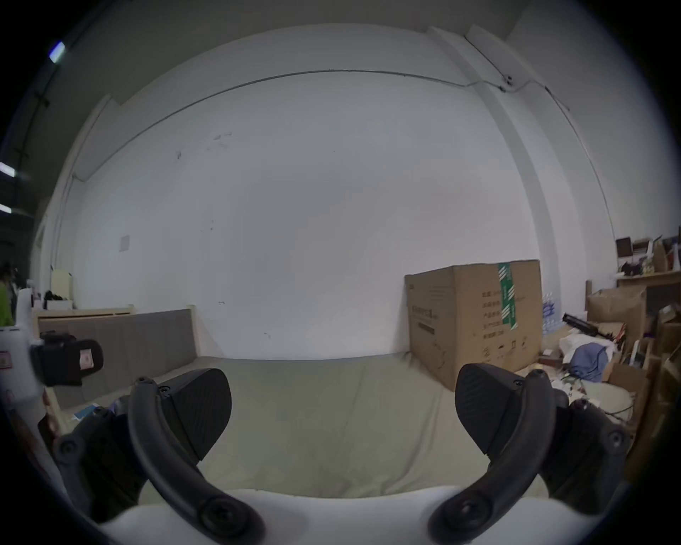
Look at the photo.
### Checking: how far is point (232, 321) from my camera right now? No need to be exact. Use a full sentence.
Looking through the camera, point (232, 321) is about 4 ft away.

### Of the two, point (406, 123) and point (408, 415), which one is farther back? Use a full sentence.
As for point (406, 123) and point (408, 415), the farther away is point (406, 123).

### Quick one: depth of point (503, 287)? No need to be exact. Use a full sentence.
The camera is separated from point (503, 287) by 2 ft.

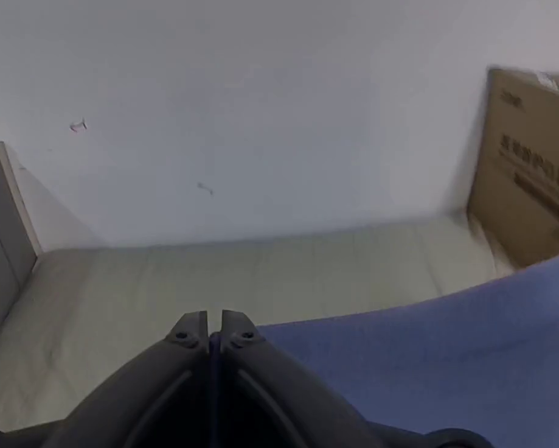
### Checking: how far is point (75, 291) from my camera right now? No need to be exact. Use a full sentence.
Looking through the camera, point (75, 291) is about 3 ft away.

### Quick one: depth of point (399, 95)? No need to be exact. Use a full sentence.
The camera is separated from point (399, 95) by 3 ft.

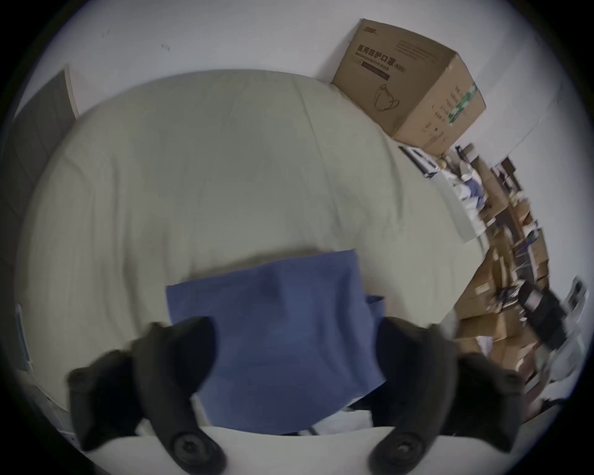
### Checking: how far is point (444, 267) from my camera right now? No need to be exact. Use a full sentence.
Looking through the camera, point (444, 267) is about 1 ft away.

